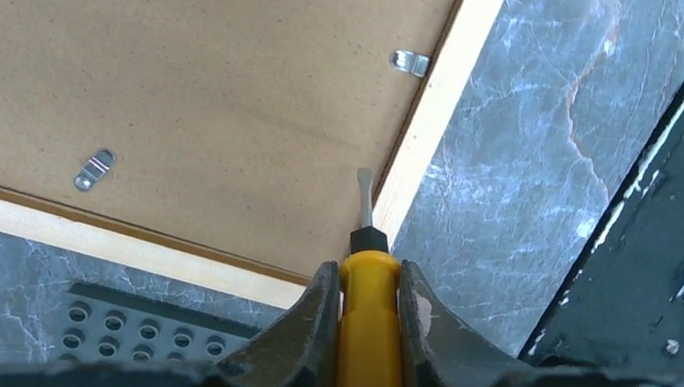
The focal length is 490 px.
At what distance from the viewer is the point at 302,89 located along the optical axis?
0.202m

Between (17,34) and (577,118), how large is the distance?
0.234 metres

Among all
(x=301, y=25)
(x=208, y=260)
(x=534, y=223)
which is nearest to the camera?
(x=301, y=25)

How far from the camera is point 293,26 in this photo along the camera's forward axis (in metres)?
0.194

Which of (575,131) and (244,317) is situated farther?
(244,317)

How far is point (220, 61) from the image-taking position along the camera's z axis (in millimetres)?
197

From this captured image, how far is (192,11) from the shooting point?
19.1 cm

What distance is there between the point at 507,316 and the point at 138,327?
0.190 metres

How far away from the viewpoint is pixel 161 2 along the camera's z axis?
18.9 centimetres

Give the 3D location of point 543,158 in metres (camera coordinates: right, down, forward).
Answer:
(0.097, -0.017, 0.228)

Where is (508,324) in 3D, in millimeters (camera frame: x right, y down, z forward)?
(92, 73, 261)

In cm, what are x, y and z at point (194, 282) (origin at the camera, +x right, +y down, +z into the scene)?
(-6.6, 4.0, 22.2)

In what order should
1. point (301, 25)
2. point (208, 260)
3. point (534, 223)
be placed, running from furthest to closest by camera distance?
point (534, 223), point (208, 260), point (301, 25)

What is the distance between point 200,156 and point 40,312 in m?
0.119

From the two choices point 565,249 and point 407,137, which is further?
point 565,249

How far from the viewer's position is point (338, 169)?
0.705ft

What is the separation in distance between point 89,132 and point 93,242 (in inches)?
1.81

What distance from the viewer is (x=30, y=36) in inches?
7.53

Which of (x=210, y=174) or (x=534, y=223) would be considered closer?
(x=210, y=174)

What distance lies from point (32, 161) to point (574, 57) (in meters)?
0.235

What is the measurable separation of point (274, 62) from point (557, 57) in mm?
123

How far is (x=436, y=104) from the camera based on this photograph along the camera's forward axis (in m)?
0.197

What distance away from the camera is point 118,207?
0.217 meters
